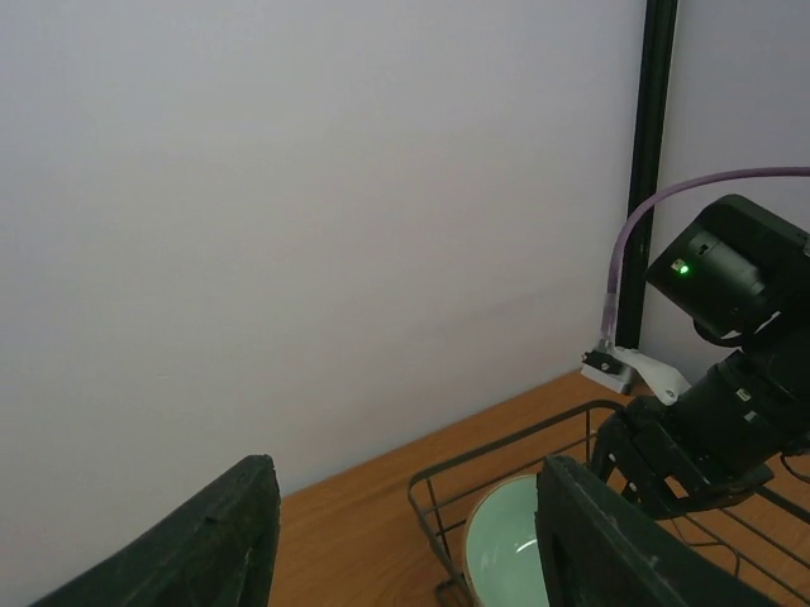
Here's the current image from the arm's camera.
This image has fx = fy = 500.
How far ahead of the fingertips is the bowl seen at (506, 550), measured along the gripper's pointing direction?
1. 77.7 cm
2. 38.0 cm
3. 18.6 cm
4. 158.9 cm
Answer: 3
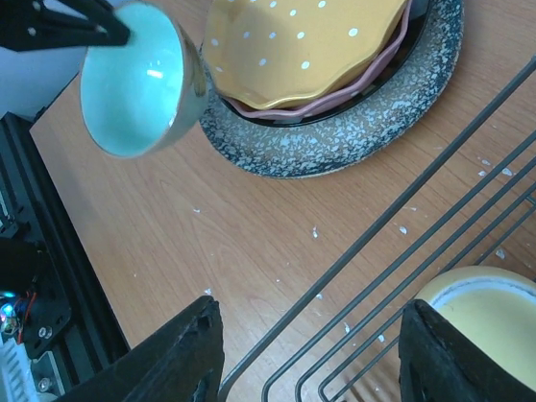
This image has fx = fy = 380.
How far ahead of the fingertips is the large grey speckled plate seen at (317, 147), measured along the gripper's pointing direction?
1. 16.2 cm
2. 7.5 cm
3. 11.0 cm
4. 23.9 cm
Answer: 4
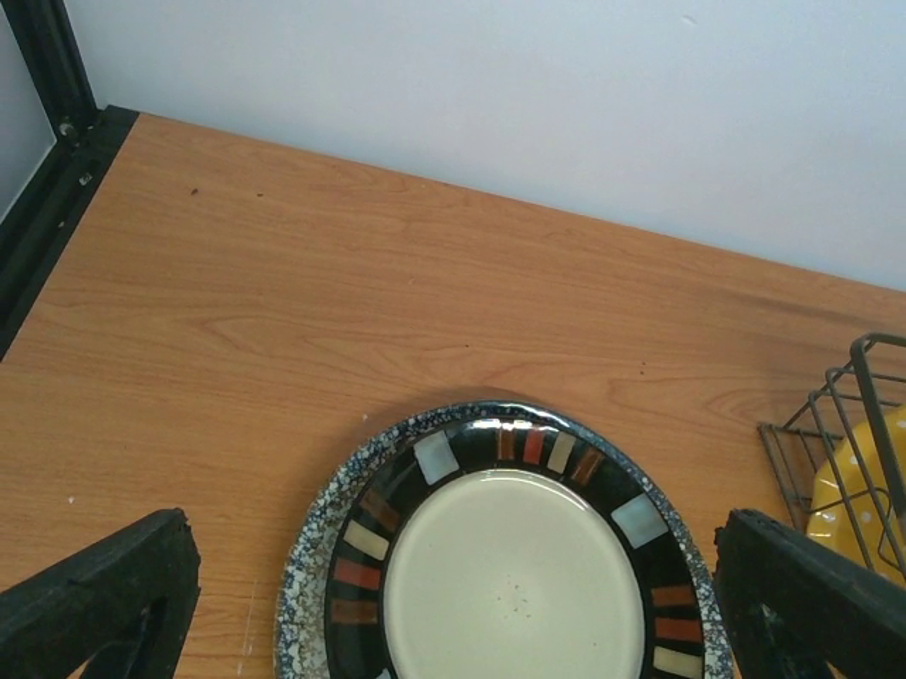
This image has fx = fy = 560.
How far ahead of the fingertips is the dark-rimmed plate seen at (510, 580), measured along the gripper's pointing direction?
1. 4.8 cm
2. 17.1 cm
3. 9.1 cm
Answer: 2
